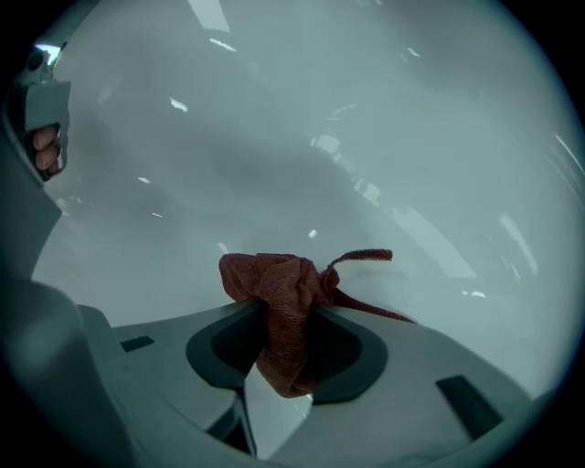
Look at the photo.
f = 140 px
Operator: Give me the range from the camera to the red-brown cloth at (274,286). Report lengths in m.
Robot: about 0.088 metres
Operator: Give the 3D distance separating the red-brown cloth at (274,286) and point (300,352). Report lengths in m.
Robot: about 0.052 metres
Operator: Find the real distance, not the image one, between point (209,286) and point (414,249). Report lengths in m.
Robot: about 0.228 metres
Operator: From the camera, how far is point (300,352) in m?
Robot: about 0.080 metres
